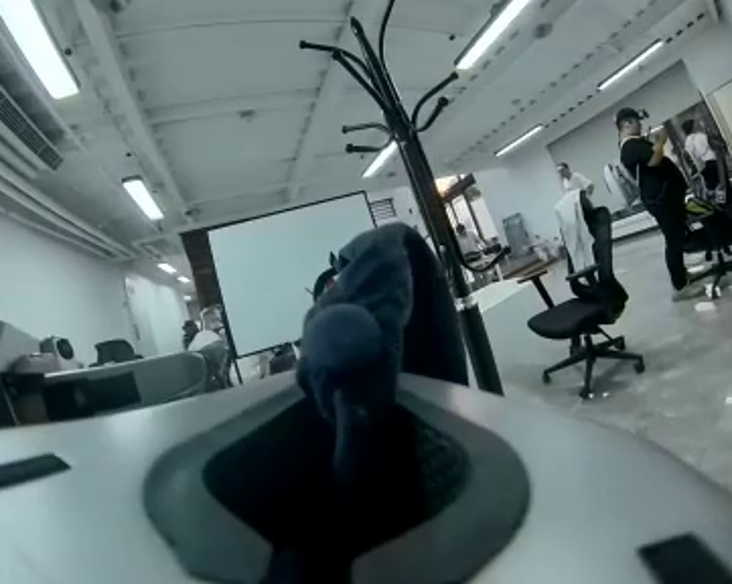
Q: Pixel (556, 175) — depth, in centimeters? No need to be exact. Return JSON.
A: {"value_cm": 442}
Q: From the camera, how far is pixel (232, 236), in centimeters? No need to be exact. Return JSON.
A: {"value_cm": 201}
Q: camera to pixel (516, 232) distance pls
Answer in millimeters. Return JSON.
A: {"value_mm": 5469}
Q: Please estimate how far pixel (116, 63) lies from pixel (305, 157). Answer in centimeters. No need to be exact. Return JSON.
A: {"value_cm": 254}
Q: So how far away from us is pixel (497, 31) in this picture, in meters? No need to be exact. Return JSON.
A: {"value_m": 1.76}
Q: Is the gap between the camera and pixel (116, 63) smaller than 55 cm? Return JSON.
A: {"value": false}
